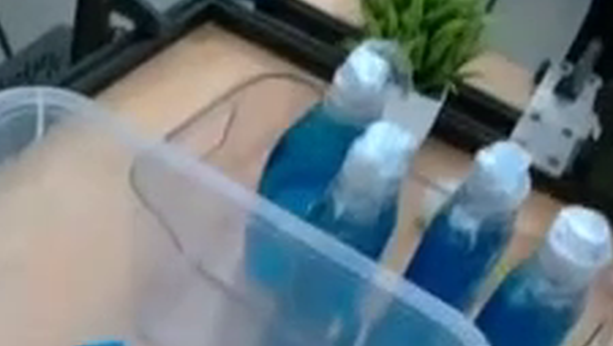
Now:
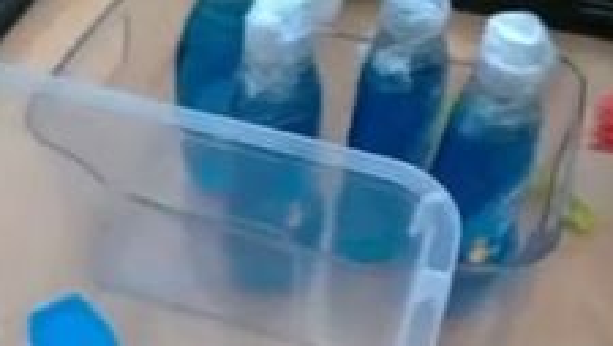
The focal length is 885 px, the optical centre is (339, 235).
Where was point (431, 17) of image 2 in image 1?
[511, 192]
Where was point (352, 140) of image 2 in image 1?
[410, 274]
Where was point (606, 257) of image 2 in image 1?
out of view
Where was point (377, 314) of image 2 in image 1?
out of view
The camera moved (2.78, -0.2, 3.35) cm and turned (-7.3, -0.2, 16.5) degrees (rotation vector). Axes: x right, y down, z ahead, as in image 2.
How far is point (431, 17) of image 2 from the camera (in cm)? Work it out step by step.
In image 1: (511, 192)
Lens distortion: small
Corrected for the turn = (511, 192) rotated by (7.3, 0.2, -16.5) degrees = (481, 30)
Shift in x = 481 − 431 = 50 px
Pixels from centre = 481 − 339 = 142 px
Depth = (focal length × move right − pixels from centre × move ahead) ÷ shift = (885 × 2.78 − 142 × 3.35) ÷ 50 = (2460.3 − 475.7) ÷ 50 = 1984.6 ÷ 50 = 39.7 cm
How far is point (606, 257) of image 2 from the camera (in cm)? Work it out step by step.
In image 1: out of view, so can't triangulate
Depth by eye ≈ 52.4 cm
